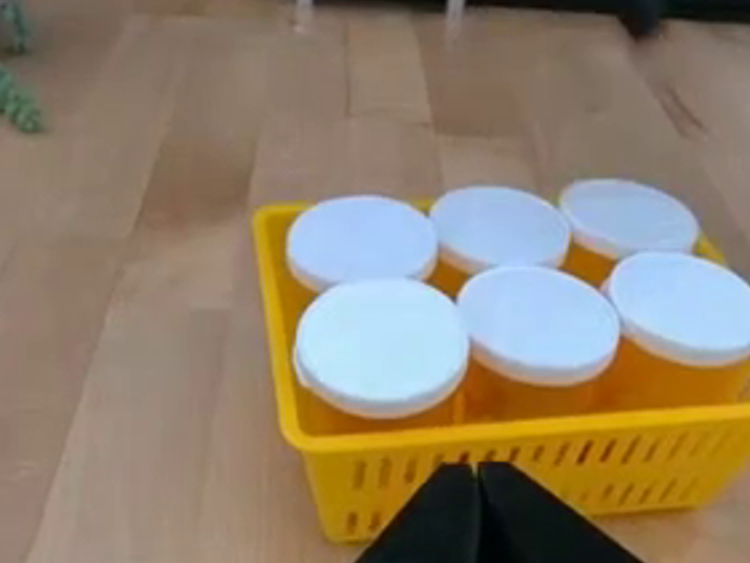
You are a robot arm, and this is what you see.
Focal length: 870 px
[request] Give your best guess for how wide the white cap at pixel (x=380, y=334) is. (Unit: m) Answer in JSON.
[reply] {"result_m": 0.045}
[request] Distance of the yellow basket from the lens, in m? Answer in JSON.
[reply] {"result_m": 0.242}
